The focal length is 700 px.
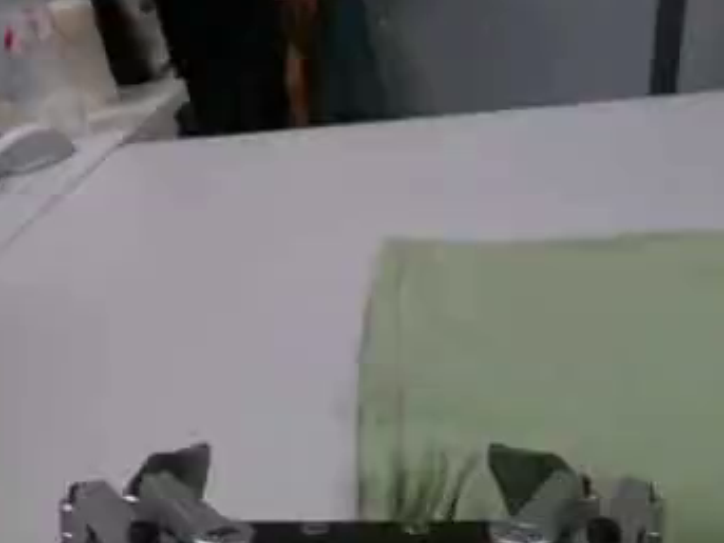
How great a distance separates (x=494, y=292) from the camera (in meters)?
0.417

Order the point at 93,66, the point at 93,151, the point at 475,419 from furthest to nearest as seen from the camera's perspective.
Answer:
the point at 93,66 → the point at 93,151 → the point at 475,419

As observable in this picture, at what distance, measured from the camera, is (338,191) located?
1.884 feet

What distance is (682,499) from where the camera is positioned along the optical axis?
0.884 ft

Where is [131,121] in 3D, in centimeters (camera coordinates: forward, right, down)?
(84.5, -28.5, -18.5)

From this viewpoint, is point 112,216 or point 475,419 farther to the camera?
point 112,216

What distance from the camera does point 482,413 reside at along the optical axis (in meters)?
0.325

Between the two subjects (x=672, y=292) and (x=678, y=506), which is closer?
(x=678, y=506)

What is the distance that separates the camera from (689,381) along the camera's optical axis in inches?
12.96

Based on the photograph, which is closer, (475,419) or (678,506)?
(678,506)

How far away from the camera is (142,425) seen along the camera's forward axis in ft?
1.136

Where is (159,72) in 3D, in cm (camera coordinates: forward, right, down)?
(108.4, -32.1, -31.3)

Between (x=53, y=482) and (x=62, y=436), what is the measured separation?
3.3cm

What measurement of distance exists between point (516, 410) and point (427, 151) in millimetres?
349

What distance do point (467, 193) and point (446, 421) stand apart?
25.6 centimetres

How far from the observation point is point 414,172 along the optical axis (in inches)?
23.22

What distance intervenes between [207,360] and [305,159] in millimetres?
302

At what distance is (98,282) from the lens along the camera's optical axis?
1.598 ft

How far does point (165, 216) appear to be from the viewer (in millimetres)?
574

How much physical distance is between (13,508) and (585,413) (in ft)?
0.862

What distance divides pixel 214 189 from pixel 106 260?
13.2 centimetres

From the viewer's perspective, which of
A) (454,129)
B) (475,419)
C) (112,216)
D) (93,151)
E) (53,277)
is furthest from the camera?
(93,151)

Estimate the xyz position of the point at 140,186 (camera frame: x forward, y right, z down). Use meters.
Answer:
(0.640, -0.208, -0.079)
